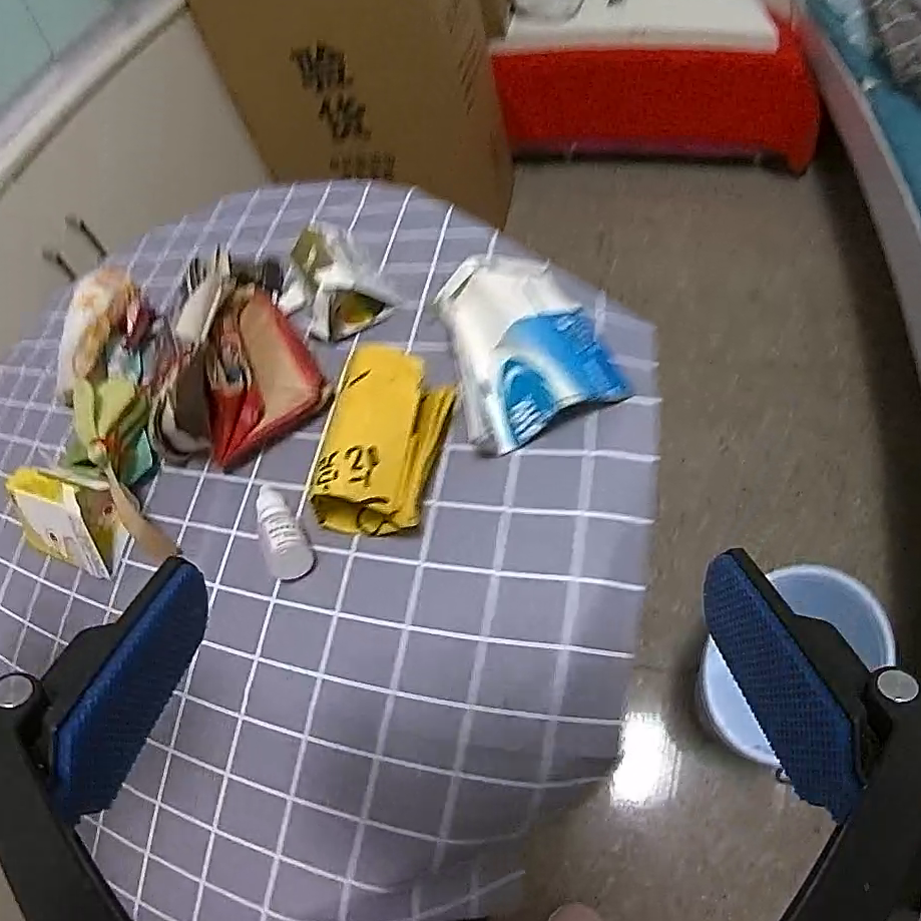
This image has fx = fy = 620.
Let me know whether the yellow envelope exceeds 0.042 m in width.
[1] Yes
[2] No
[1] Yes
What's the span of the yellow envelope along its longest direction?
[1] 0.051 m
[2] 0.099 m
[2] 0.099 m
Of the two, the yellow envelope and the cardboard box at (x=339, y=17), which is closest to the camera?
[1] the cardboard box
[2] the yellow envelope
[2] the yellow envelope
